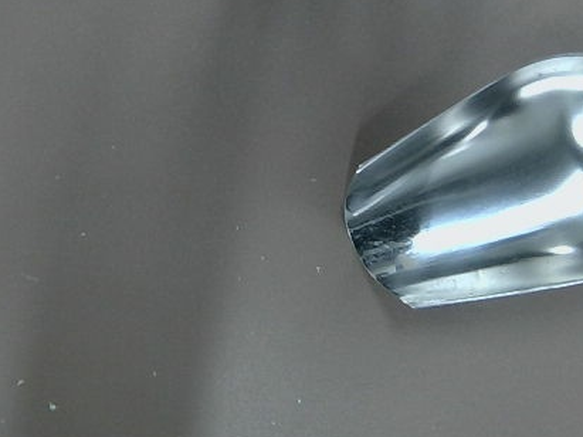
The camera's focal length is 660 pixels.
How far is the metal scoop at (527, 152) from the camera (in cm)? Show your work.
True size: about 9.8 cm
Opposite edges: (514, 71), (551, 288)
Apparent size = sqrt((551 - 514)^2 + (288 - 71)^2) = 220 px
Depth = focal length * true size / apparent size = 660 * 9.8 / 220 = 29.4 cm
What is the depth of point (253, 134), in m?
0.321
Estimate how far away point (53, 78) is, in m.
0.322
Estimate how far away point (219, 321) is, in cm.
31.7
